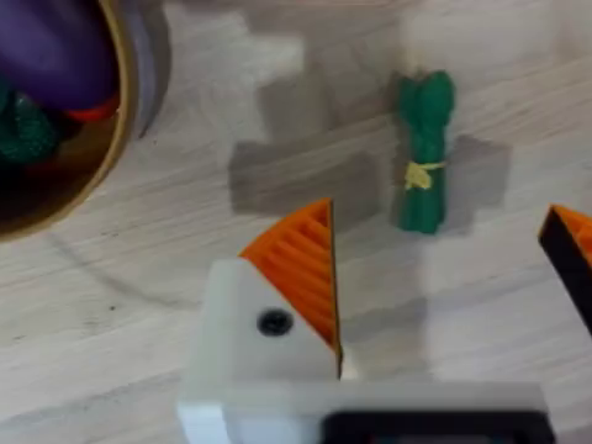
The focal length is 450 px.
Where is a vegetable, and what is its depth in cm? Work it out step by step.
Position in the image: (423, 151)
Edge pixels: (423, 233), (425, 73)
Size in the image = sqrt((425 - 423)^2 + (233 - 73)^2) = 160 px
Actual size: about 9.8 cm
Depth = focal length * actual size / size in the image = 450 * 9.8 / 160 = 27.6 cm
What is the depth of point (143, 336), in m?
0.31
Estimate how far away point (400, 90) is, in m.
0.28
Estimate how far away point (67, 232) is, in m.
0.29
